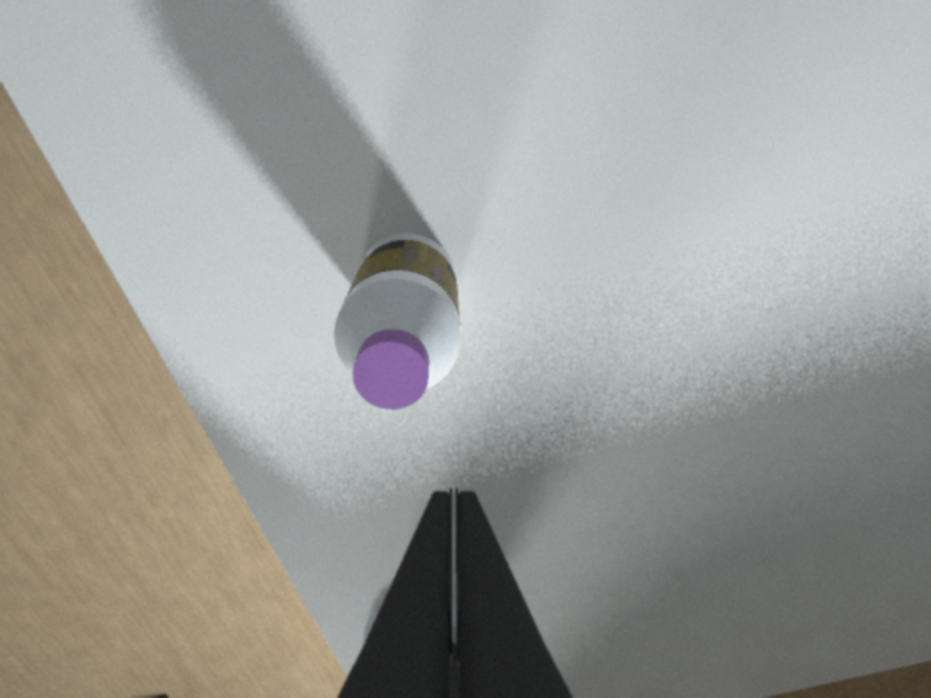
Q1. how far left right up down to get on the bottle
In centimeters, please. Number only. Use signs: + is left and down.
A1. [2.2, -0.2]

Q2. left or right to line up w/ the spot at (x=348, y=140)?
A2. left

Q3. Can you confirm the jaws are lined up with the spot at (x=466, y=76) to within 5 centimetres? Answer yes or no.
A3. no

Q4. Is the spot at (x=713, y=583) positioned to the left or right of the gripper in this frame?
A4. right

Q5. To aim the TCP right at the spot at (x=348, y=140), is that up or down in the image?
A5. up

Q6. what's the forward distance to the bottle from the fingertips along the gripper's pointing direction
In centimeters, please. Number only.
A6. 11.5

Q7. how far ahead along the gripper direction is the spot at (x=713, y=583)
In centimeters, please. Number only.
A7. 22.3

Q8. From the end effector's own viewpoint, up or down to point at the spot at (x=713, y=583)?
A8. down

